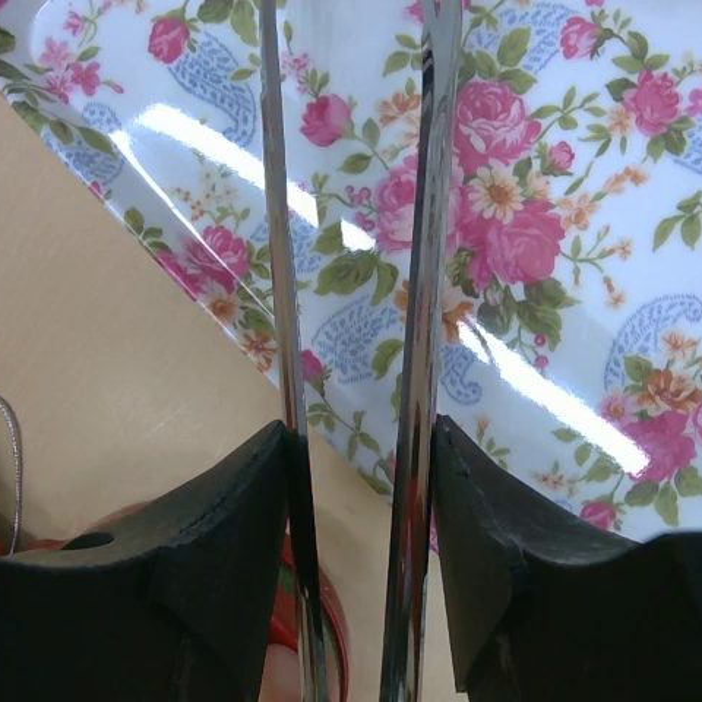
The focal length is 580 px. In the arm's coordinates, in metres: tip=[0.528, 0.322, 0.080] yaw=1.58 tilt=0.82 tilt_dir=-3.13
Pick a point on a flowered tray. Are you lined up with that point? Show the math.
Flowered tray: pixel (647, 293)
Going straight down, the gripper lands at: (367, 409)
Gap right in the image: about 0.087 m
Gap up in the image: about 0.035 m
Image right, in the arm's axes = (cos(yaw), sin(yaw)) = (cos(1.58), sin(1.58)) = (-0.009, 1.000)
Image up, in the arm's axes = (-sin(yaw), cos(yaw)) = (-1.000, -0.009)
Move = gap right * image right + gap up * image up = 0.087 * (-0.009, 1.000) + 0.035 * (-1.000, -0.009) = (-0.036, 0.087) m
Target = tip + move = (0.528, 0.322) + (-0.036, 0.087) = (0.492, 0.409) m
Length of the move = sqrt((-0.036)^2 + 0.087^2) = 0.094 m
Lined up (within 0.02 m)? 0.094 >= 0.02, so no
